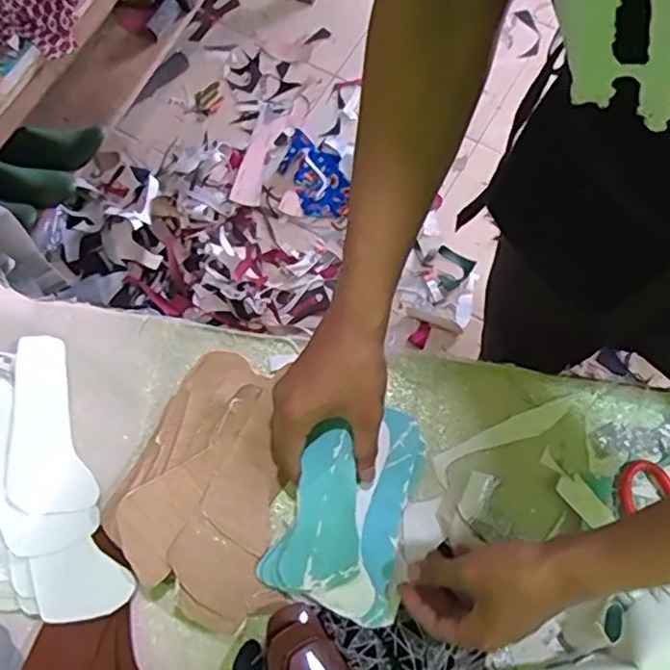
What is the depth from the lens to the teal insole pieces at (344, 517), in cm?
52.1
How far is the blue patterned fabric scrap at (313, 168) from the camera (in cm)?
154.4
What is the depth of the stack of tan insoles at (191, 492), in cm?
54.3
